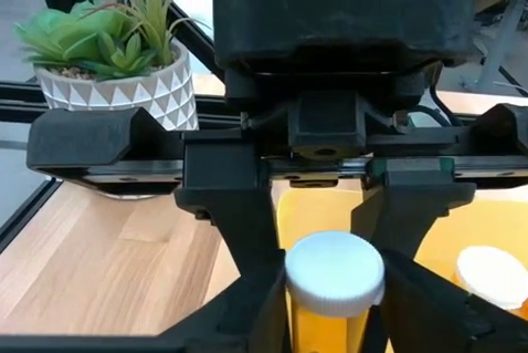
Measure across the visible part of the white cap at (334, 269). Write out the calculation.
True size: about 2.4 cm
Edges: (334, 231), (334, 317)
Size in the image = 317 - 231 = 86 px
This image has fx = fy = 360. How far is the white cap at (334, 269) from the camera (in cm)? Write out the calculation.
Distance from the camera = focal length * true size / size in the image = 360 * 2.4 / 86 = 10.0 cm
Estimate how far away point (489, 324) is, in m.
0.061
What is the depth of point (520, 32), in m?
3.694
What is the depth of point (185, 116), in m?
0.341
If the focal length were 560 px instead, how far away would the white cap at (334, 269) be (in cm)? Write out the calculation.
Distance from the camera = focal length * true size / size in the image = 560 * 2.4 / 86 = 15.6 cm
